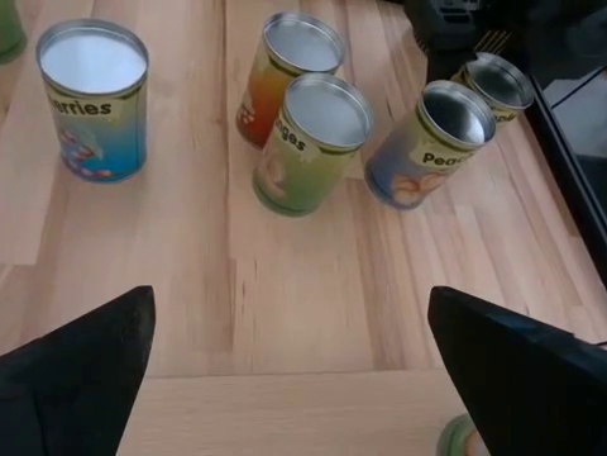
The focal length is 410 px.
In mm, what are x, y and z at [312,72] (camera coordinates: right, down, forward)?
(6, -114, 305)

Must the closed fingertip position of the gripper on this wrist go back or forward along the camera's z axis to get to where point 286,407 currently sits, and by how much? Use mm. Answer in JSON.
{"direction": "forward", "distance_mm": 130}

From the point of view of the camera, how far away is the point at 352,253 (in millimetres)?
362

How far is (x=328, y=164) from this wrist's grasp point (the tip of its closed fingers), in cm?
19.8

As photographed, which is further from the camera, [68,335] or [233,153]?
[233,153]

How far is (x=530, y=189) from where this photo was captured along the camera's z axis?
19.12 inches

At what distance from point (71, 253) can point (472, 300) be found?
0.274 m

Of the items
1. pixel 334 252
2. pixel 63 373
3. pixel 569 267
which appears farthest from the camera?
pixel 569 267

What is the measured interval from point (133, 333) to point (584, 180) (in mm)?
542

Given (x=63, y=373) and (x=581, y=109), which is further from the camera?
(x=581, y=109)

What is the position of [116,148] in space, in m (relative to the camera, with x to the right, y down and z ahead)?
(-0.135, -0.057, 0.284)

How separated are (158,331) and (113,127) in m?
0.143

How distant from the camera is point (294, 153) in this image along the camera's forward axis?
0.963ft

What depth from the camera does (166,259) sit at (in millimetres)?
302

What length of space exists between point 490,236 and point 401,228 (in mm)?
100

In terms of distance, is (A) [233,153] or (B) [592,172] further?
(B) [592,172]

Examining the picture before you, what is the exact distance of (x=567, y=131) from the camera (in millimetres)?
2174

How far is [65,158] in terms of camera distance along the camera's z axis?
0.301 metres

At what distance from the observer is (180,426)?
0.216m

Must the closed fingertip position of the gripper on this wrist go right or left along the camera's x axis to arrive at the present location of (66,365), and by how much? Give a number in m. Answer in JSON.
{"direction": "left", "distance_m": 0.037}

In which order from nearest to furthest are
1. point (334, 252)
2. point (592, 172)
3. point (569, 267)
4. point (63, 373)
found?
1. point (63, 373)
2. point (334, 252)
3. point (569, 267)
4. point (592, 172)

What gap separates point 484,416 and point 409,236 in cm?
31.0

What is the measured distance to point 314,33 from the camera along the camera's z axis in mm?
329

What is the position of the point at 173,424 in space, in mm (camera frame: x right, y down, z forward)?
(-71, 107, 215)

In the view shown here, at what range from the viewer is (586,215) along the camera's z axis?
1.552 feet

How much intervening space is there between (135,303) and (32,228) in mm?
248

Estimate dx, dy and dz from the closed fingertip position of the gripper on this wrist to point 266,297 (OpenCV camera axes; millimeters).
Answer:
(-29, 34, 207)
